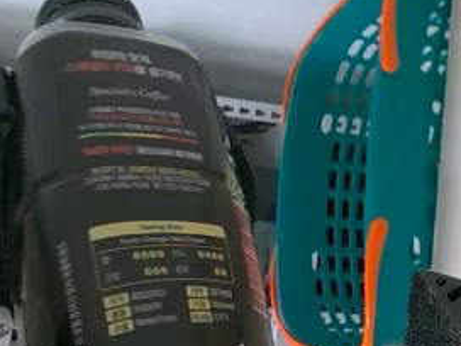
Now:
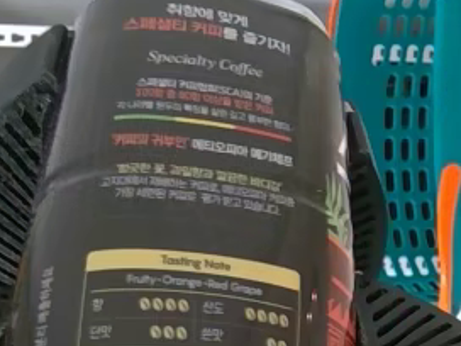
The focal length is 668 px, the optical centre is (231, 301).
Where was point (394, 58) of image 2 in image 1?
[340, 128]
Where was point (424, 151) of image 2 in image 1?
[362, 212]
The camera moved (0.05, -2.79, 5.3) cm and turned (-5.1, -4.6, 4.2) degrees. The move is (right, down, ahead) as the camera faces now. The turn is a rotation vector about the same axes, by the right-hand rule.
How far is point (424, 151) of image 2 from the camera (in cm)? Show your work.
In image 1: (362, 212)
Lens distortion: small
Corrected for the turn = (362, 212) rotated by (5.1, 4.6, -4.2) degrees = (412, 137)
Parallax in y = 137 - 151 = -14 px
Pixels from centre = 137 - 301 = -164 px
Depth = (focal length * move down - pixels from centre * move ahead) / parallax = (668 * (-2.79) - (-164) * 5.3) / (-14) = (-1863.72 - (-869.2)) / (-14) = -994.52 / (-14) = 71.0 cm
